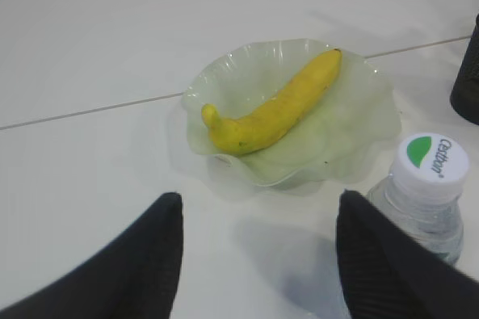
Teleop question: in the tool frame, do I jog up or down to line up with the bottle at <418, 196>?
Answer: down
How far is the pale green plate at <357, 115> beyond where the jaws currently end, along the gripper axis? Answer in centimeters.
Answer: 30.4 centimeters
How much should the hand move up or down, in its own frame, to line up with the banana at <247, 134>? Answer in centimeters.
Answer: down: 8.1 centimeters
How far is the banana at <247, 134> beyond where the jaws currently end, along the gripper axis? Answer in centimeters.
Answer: 25.6 centimeters
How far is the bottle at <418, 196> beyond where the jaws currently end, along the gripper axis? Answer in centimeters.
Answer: 5.8 centimeters
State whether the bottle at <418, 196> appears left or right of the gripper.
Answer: right
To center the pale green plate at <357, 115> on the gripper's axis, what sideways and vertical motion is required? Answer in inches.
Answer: right: 4.3 inches and down: 3.1 inches
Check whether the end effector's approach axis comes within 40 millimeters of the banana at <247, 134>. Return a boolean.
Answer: false
